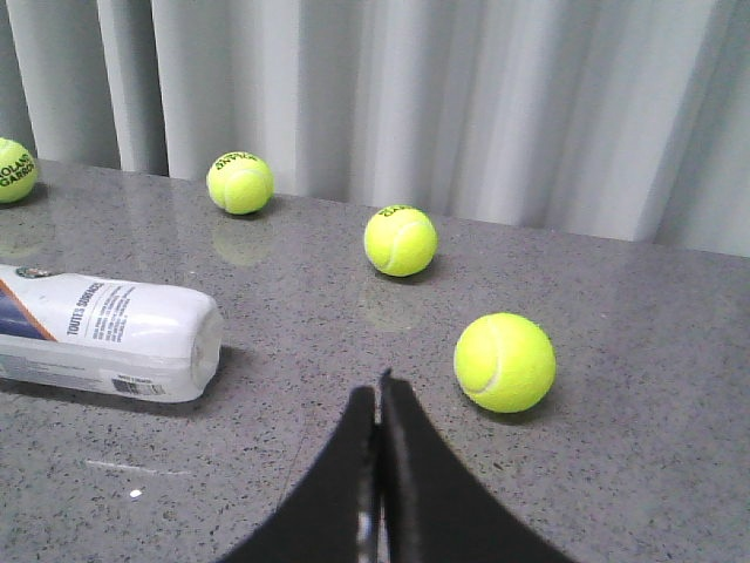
Measured across, the yellow ball at x=504, y=358 comes to 0.066 meters.
The true width of the Wilson tennis ball at x=238, y=181 is 0.068 meters.
Of the two, the Wilson tennis ball at x=238, y=181 and the yellow ball at x=504, y=358, the farther is the Wilson tennis ball.
The direct distance between the yellow ball at x=504, y=358 and the Wilson tennis ball at x=238, y=181 works out to 0.352 meters.
